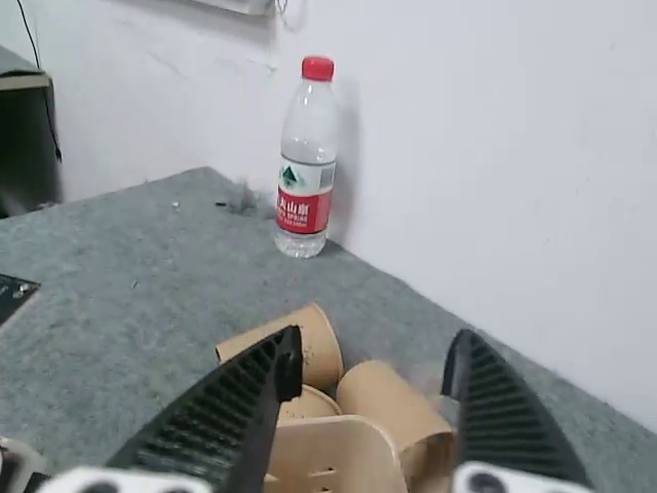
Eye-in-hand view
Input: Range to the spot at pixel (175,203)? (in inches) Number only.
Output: 26.4
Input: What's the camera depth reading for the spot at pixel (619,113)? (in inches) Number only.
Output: 14.7
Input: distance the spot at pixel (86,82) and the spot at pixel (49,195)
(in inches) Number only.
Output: 23.4
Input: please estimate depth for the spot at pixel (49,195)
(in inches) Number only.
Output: 57.5
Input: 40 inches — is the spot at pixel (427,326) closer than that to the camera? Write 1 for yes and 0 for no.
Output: 1
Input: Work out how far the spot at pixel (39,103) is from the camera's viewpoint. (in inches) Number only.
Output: 48.8
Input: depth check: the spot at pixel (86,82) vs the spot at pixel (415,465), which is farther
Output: spot at pixel (86,82)
